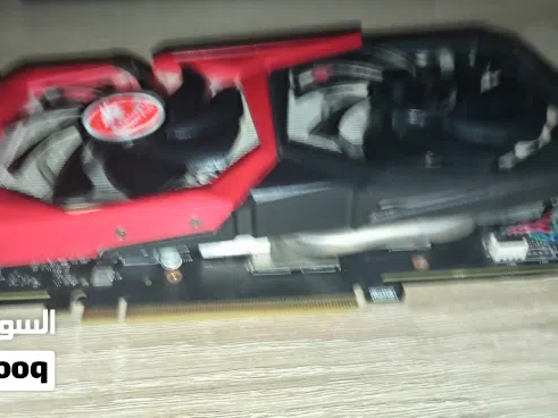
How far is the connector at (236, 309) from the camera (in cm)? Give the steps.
Endpoints: (84, 311), (357, 307)
Physical span ≈ 8.6 cm
Span in pixels = √((357 - 84)² + (311 - 307)²) = 273 px
Focal length ≈ 570 px
Depth = focal length × physical span / span in pixels = 570 × 8.6 / 273 = 18.0 cm
